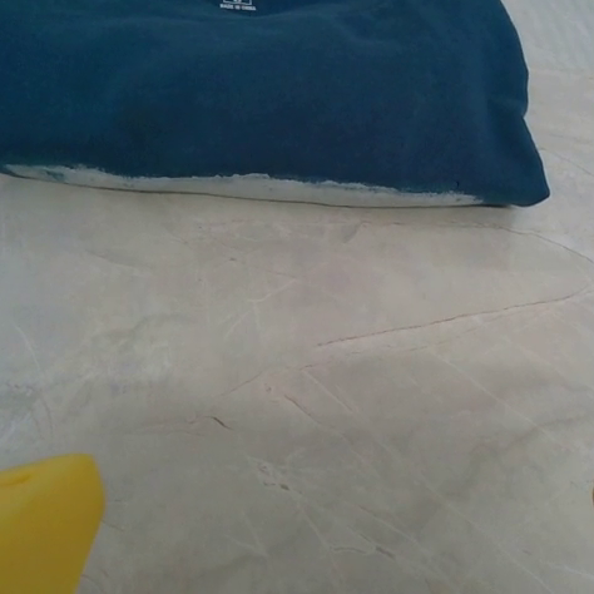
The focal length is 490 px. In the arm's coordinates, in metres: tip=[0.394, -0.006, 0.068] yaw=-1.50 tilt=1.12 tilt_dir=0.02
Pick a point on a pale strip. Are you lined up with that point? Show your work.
Pale strip: at (202, 183)
Where the gripper would land if lowered vertically: (329, 538)
Gap right in the image ≈ -0.052 m
Gap up in the image ≈ 0.120 m
Image right, in the arm's axes = (cos(yaw), sin(yaw)) = (cos(-1.50), sin(-1.50)) = (0.071, -0.997)
Image up, in the arm's axes = (-sin(yaw), cos(yaw)) = (0.997, 0.071)
Move = gap right · image right + gap up · image up = -0.052 · (0.071, -0.997) + 0.120 · (0.997, 0.071) = (0.116, 0.060) m
Target = tip + move = (0.394, -0.006) + (0.116, 0.060) = (0.510, 0.054) m
Distance to move = √(0.116² + 0.060²) = 0.131 m
Lined up (within 0.02 m)? 0.131 ≥ 0.02, so no
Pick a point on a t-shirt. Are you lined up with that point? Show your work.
T-shirt: at (239, 94)
Where the gripper would land if lowered vertically: (329, 538)
Gap right in the image ≈ -0.037 m
Gap up in the image ≈ 0.132 m
Image right, in the arm's axes = (cos(yaw), sin(yaw)) = (cos(-1.50), sin(-1.50)) = (0.071, -0.997)
Image up, in the arm's axes = (-sin(yaw), cos(yaw)) = (0.997, 0.071)
Move = gap right · image right + gap up · image up = -0.037 · (0.071, -0.997) + 0.132 · (0.997, 0.071) = (0.129, 0.046) m
Target = tip + move = (0.394, -0.006) + (0.129, 0.046) = (0.523, 0.040) m
Distance to move = √(0.129² + 0.046²) = 0.137 m
Lined up (within 0.02 m)? 0.137 ≥ 0.02, so no
